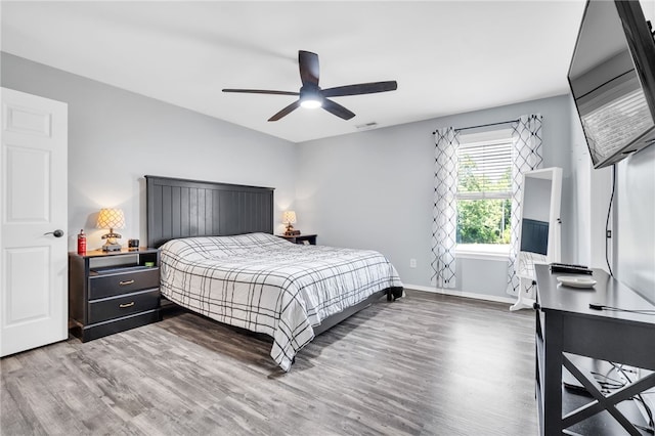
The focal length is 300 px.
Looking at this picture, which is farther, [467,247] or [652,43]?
[467,247]

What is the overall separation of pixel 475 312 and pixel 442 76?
258cm

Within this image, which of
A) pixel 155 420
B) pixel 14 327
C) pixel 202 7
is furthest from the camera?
pixel 14 327

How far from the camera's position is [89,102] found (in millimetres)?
3127

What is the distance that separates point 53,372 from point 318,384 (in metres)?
1.89

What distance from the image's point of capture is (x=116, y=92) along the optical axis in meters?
3.33

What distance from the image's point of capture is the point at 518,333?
113 inches

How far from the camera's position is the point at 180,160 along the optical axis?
3.95 metres

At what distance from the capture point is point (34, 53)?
2.65m

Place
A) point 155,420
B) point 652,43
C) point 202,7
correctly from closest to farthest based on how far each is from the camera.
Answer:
1. point 652,43
2. point 155,420
3. point 202,7

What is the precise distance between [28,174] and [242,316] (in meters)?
2.12

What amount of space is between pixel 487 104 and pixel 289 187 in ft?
11.3

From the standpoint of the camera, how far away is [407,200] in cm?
454

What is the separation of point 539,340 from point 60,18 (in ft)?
12.4

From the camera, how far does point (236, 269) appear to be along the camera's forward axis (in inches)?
105

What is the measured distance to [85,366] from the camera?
222cm

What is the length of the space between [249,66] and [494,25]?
204 cm

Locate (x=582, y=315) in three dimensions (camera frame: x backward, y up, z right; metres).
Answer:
(-1.04, -0.33, 0.87)

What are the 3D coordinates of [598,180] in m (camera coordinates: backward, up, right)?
(-2.21, 0.27, 1.97)

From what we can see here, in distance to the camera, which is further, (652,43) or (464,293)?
(464,293)

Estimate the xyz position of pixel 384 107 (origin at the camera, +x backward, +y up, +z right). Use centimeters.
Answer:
(-390, 141, 73)

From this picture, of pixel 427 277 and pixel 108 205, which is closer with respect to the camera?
pixel 108 205

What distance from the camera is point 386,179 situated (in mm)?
4746
